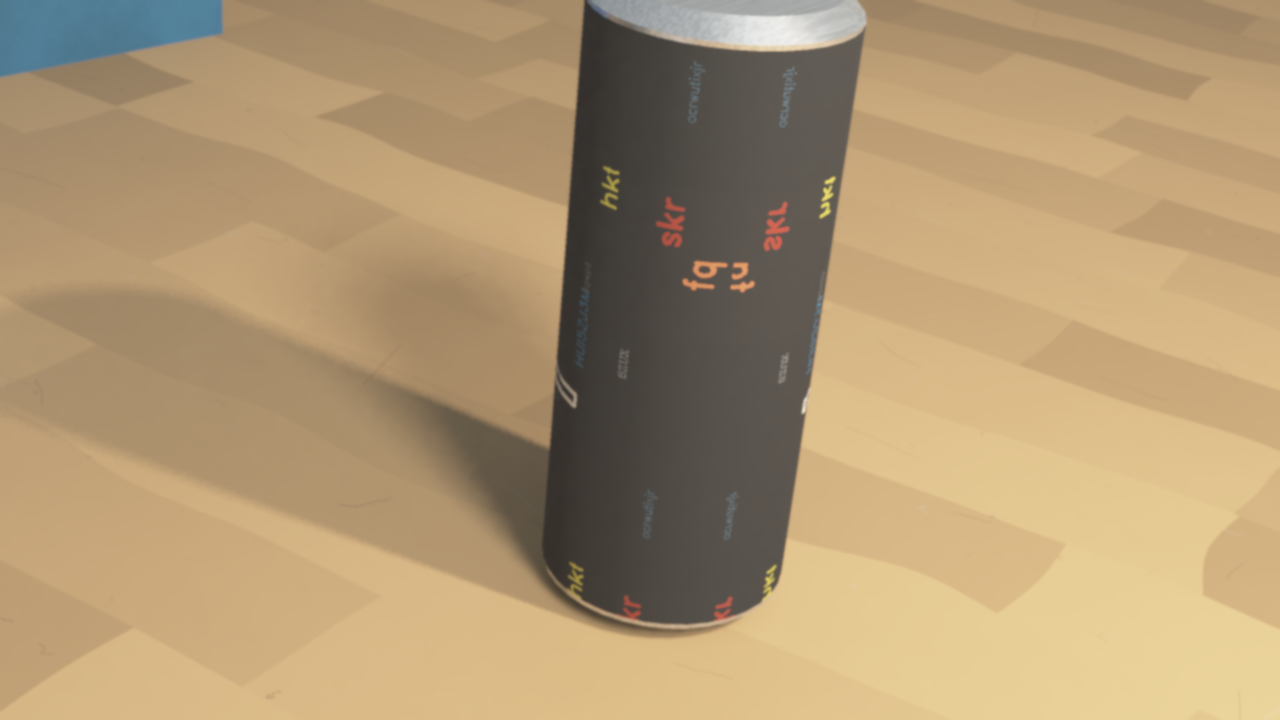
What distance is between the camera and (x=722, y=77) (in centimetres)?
31.2

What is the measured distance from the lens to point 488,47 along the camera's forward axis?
707 millimetres

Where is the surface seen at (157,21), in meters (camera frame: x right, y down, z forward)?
(-0.182, -0.128, 0.668)

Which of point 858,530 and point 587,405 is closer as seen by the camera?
point 587,405

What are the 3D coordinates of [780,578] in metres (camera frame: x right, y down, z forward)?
(0.031, 0.049, 0.395)

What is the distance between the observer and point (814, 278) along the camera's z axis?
1.128ft

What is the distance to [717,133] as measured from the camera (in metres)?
0.317

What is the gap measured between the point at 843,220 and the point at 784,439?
23.5 centimetres

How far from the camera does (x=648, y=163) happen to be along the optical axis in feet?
1.060

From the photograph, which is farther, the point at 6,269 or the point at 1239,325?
the point at 1239,325

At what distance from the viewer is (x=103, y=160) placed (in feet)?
1.870

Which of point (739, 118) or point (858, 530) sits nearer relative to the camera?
point (739, 118)

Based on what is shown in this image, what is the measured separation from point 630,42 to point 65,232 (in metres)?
0.264

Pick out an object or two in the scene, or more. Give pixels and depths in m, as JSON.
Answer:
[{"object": "can", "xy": [693, 298], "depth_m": 0.332}]

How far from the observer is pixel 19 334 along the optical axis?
46.3cm

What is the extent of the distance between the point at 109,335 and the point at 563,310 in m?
0.166

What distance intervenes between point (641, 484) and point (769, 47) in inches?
3.66

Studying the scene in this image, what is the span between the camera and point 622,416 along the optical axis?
34.8 cm
